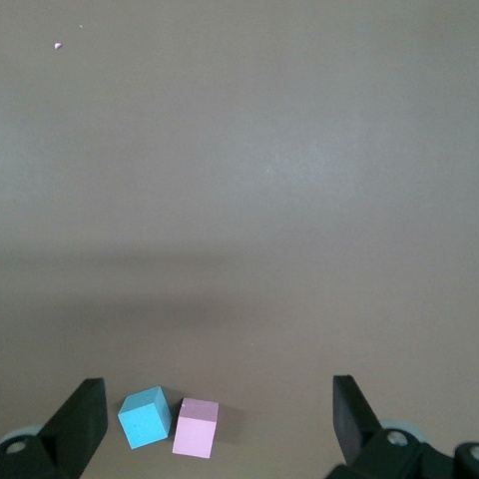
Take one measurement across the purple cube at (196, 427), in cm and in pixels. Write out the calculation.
Physical size ≈ 5.7 cm
Edge pixels: (178, 424), (214, 431)
Size in pixels = √((214 - 178)² + (431 - 424)²) = 37 px
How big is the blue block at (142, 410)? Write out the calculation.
Physical size ≈ 7.8 cm
Edge pixels: (137, 393), (153, 441)
Size in pixels = √((153 - 137)² + (441 - 393)²) = 51 px
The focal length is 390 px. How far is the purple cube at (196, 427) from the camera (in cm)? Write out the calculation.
Depth = focal length · physical size / size in pixels = 390 · 5.7 / 37 = 60.1 cm
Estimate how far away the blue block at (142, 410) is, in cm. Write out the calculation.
Depth = focal length · physical size / size in pixels = 390 · 7.8 / 51 = 59.6 cm
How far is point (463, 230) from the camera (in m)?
0.619
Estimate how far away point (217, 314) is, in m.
0.629
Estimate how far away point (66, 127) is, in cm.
59.2
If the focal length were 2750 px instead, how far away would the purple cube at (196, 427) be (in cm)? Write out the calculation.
Depth = focal length · physical size / size in pixels = 2750 · 5.7 / 37 = 423.6 cm
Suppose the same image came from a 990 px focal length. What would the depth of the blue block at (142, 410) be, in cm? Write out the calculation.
Depth = focal length · physical size / size in pixels = 990 · 7.8 / 51 = 151.4 cm
